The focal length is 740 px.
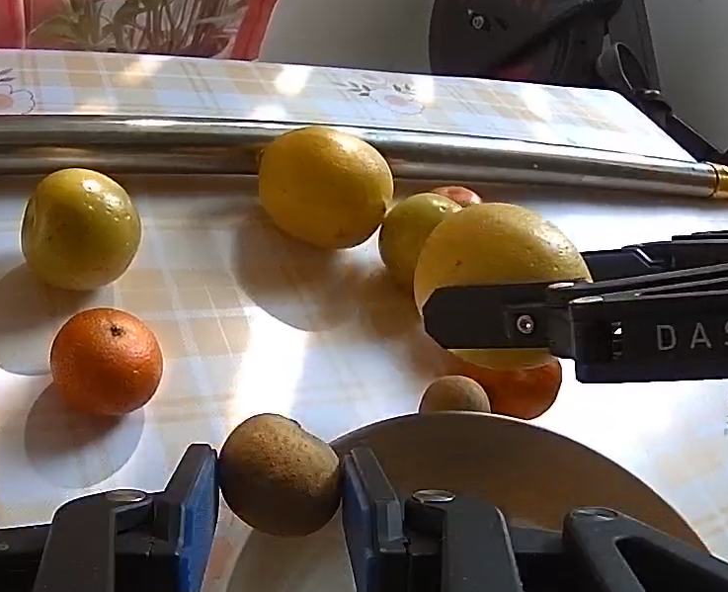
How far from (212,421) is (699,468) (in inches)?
9.17

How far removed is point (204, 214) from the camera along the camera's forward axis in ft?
1.11

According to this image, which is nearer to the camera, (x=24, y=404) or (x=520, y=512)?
(x=24, y=404)

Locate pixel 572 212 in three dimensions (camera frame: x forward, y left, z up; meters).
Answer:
(0.466, -0.136, 0.053)

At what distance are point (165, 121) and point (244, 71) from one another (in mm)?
159

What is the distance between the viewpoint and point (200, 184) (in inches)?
13.97

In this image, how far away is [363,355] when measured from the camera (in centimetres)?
30.8

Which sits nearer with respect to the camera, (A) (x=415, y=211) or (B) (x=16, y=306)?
(B) (x=16, y=306)

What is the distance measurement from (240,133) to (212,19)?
68.4cm

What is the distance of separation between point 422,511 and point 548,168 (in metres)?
0.39

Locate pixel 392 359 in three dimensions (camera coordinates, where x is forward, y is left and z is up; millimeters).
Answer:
(312, -12, -27)

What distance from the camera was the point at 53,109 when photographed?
0.37 meters

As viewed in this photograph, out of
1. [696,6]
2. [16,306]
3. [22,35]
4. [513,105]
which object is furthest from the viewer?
[696,6]

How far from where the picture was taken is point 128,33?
0.85m

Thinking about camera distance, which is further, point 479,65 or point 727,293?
point 479,65

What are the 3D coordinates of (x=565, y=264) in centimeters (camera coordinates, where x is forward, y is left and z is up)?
(24.1, -6.7, 1.0)

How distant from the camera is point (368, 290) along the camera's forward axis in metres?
0.34

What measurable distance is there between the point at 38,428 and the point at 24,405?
11 millimetres

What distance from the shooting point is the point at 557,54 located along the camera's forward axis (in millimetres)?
1245

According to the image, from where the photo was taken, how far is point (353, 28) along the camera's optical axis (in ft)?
5.17

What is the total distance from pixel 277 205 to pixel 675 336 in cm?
20.7

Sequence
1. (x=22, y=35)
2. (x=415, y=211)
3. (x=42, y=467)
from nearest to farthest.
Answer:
1. (x=42, y=467)
2. (x=415, y=211)
3. (x=22, y=35)

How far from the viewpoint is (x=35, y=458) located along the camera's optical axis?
0.712ft
